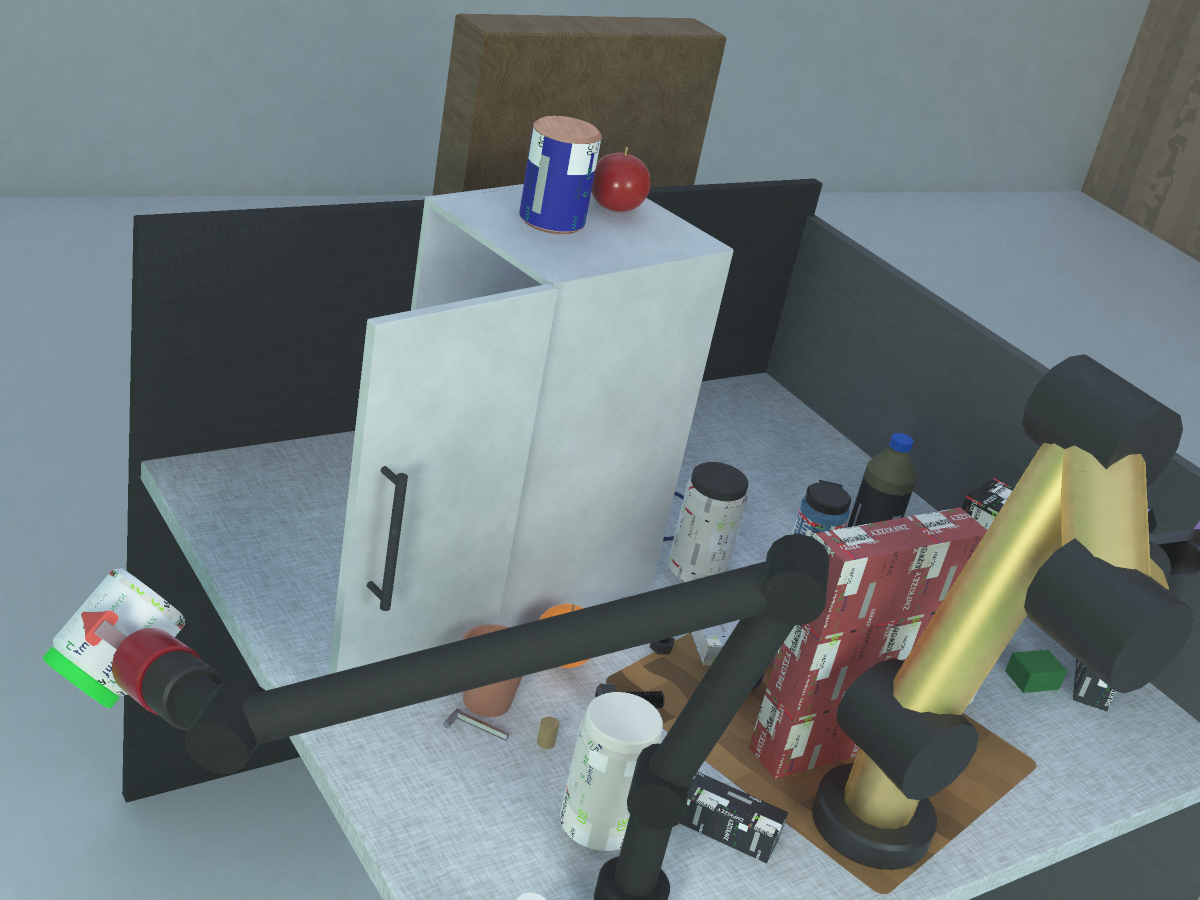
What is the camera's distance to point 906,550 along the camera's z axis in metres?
1.512

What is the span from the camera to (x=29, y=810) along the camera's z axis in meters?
2.184

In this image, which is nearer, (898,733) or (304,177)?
(898,733)

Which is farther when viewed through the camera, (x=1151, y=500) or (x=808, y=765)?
(x=1151, y=500)

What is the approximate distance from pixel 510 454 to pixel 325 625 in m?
0.331

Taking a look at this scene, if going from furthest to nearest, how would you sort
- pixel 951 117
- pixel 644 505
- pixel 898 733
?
1. pixel 951 117
2. pixel 644 505
3. pixel 898 733

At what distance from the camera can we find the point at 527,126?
8.343ft

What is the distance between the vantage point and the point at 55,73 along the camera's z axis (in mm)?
3845

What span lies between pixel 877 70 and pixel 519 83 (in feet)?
9.199

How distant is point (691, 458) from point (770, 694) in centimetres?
63.7

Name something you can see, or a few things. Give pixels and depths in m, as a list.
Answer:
- nut (663, 646): 1.767 m

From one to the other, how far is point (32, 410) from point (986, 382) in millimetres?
2016

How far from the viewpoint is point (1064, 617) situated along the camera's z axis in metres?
1.307

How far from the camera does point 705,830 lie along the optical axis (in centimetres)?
152.5

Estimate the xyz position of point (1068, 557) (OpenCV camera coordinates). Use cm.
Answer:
(41.9, 9.6, 132.0)

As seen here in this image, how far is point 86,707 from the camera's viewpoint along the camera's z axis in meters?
2.386

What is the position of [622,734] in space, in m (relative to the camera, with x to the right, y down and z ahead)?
(0.022, 0.273, 1.418)

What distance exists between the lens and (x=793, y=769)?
1627mm
